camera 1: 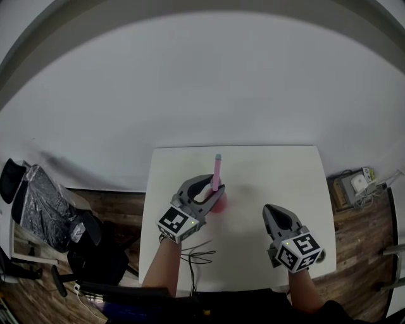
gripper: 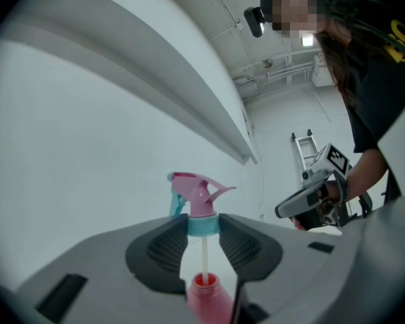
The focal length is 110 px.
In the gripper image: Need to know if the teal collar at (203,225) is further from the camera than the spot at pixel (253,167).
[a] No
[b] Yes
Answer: a
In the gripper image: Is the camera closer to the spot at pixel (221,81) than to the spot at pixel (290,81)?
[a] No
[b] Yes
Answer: b
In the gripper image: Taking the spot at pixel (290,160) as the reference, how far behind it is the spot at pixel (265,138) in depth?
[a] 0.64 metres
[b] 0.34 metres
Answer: b
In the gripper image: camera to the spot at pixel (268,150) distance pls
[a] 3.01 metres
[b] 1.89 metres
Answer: b
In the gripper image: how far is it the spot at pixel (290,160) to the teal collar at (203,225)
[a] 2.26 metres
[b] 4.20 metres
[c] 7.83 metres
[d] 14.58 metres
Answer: a
